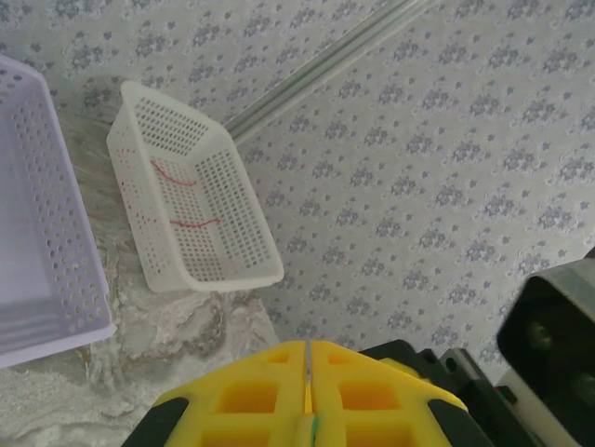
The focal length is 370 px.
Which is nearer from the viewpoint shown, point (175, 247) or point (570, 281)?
point (570, 281)

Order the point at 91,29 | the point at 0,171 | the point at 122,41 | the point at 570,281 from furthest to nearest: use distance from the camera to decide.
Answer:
the point at 122,41
the point at 91,29
the point at 0,171
the point at 570,281

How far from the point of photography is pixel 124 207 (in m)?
0.567

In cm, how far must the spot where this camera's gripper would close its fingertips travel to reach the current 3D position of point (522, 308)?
8.2

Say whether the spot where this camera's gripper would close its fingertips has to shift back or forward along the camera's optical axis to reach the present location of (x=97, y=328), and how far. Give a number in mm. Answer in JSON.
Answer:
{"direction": "forward", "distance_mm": 277}

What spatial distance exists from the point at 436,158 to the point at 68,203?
1.975ft

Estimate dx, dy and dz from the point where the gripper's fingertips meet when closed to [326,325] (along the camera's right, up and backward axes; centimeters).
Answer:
(5.2, -18.1, -68.8)

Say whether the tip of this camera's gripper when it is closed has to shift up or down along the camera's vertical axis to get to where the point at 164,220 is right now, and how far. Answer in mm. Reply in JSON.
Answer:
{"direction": "up", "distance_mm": 40}

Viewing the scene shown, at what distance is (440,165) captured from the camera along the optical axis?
0.691 meters

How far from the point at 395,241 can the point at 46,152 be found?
0.584 metres

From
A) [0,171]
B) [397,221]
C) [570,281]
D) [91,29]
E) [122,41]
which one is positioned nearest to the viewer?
[570,281]

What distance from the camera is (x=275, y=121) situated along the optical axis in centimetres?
82.9

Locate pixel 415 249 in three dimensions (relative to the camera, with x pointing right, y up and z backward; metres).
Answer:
(0.220, -0.049, -0.710)

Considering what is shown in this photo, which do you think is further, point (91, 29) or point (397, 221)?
point (397, 221)

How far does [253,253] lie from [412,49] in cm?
50.2

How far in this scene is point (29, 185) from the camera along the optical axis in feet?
1.414

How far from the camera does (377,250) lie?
2.422 ft

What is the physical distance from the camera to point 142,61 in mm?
560

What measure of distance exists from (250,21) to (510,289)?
0.637m

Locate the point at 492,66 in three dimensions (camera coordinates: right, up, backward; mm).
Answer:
(345, 285, -655)

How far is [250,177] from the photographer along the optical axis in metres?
0.855

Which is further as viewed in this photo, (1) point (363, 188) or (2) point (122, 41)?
(1) point (363, 188)

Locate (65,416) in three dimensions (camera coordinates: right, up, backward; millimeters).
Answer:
(-240, -195, -365)

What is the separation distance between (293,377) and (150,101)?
2.044ft

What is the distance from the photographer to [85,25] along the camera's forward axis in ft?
1.521

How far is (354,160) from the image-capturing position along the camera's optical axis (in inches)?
29.78

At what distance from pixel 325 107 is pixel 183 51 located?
315 mm
